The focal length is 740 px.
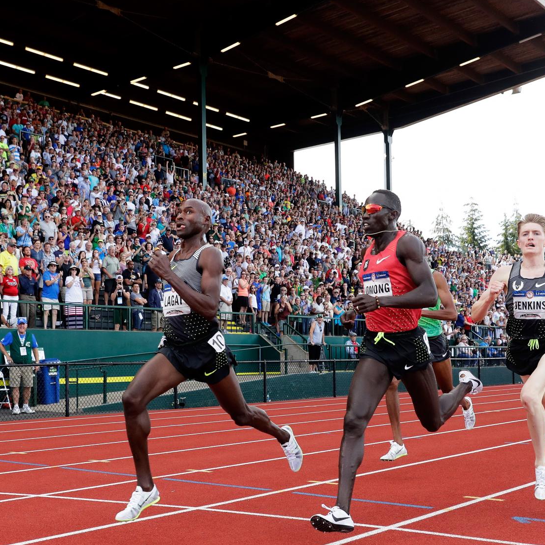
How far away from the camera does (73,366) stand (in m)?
16.1

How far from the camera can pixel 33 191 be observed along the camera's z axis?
18.5 metres

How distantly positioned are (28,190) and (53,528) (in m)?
14.6

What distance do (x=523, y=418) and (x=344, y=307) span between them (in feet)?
42.1

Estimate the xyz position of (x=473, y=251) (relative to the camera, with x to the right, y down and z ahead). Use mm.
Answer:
(12144, -1251, 44792)

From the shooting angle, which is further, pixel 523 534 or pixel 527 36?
pixel 527 36

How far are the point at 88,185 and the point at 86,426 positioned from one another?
9377mm

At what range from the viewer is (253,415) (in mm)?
5830

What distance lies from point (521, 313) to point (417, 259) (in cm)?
142

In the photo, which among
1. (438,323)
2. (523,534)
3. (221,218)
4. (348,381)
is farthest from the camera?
(221,218)

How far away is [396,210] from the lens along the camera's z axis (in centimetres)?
550

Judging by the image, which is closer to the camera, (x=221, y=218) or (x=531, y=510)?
(x=531, y=510)

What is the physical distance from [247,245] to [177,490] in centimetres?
1782

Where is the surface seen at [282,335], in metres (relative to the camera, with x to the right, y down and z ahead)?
(0.32, 1.93, 22.81)

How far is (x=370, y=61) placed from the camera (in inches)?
1344

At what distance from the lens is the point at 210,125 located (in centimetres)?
3976

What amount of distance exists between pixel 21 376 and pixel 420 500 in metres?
10.6

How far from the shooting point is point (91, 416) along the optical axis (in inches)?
581

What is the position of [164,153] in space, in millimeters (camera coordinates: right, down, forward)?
(-4185, -4647, 28976)

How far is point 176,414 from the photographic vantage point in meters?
15.1

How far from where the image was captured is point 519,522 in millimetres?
5005

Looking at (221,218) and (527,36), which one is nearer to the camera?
(221,218)

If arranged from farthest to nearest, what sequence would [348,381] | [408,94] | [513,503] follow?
[408,94]
[348,381]
[513,503]
